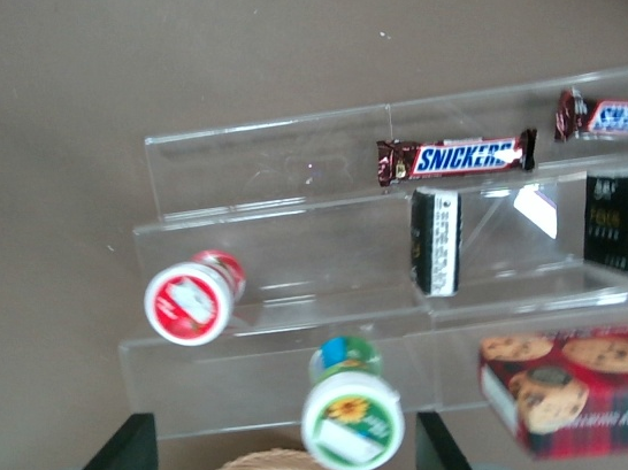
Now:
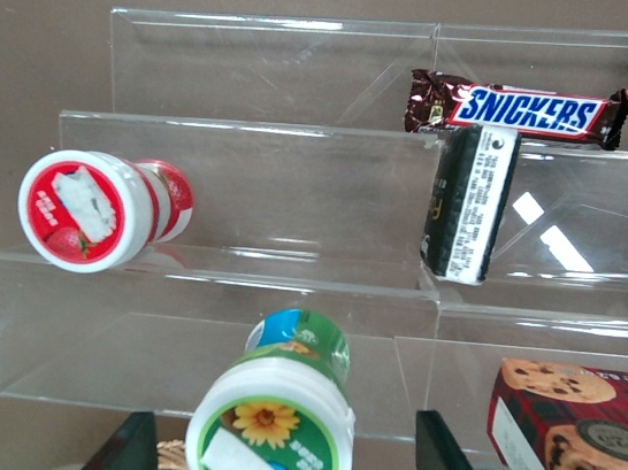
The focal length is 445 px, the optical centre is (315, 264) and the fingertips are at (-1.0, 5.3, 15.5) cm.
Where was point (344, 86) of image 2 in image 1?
[328, 161]
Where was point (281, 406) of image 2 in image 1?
[355, 399]
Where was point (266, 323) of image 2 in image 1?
[323, 351]
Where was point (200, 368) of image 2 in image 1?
[281, 389]
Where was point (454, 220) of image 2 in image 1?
[429, 257]
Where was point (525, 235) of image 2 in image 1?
[482, 243]
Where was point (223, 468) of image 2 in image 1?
[329, 441]
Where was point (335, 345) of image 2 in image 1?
[370, 354]
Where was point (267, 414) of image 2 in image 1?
[348, 405]
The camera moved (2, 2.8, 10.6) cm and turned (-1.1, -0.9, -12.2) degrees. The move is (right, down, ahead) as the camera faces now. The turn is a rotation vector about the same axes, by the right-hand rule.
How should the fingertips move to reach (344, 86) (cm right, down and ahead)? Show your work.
In image 1: (328, 161)
Lens distortion: small
With the camera's turn undone = (328, 161) rotated by (1.1, 0.9, 12.2) degrees = (358, 158)
Disparity in y = 158 − 86 = 72 px
Pixels from centre = 158 − 264 = -106 px
Depth = (focal length × move down − pixels from centre × move ahead) ÷ disparity = (445 × 2.8 − (-106) × 10.6) ÷ 72 = (1246 − (-1123.6)) ÷ 72 = 2369.6 ÷ 72 = 32.9 cm
Right of the camera = (x − centre x) × depth ÷ focal length = (344 − 315) × 32.9 ÷ 445 = 2.1 cm
Down from the camera = (y − centre y) × depth ÷ focal length = (86 − 264) × 32.9 ÷ 445 = -13.2 cm
From the fingertips = (right, down, depth) − fingertips = (2.1, -13.2, 32.9) − (-1.0, 5.3, 15.5) = (3.1, -18.5, 17.4) cm
Between the fingers? no
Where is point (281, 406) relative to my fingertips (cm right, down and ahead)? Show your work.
In image 1: (355, 399)
Lens distortion: small
With the camera's turn undone = (355, 399) rotated by (1.1, 0.9, 12.2) degrees = (333, 396)
Disparity in x = 333 − 281 = 52 px
Pixels from centre = 333 − 315 = 18 px
Depth = (focal length × move right − pixels from centre × move ahead) ÷ disparity = (445 × 2 − 18 × 10.6) ÷ 52 = (890 − 190.8) ÷ 52 = 699.2 ÷ 52 = 13.4 cm
Right of the camera = (x − centre x) × depth ÷ focal length = (281 − 315) × 13.4 ÷ 445 = -1.0 cm
Down from the camera = (y − centre y) × depth ÷ focal length = (406 − 264) × 13.4 ÷ 445 = 4.3 cm
From the fingertips = (right, down, depth) − fingertips = (-1.0, 4.3, 13.4) − (-1.0, 5.3, 15.5) = (0.0, -1.0, -2.1) cm
Between the fingers? maybe
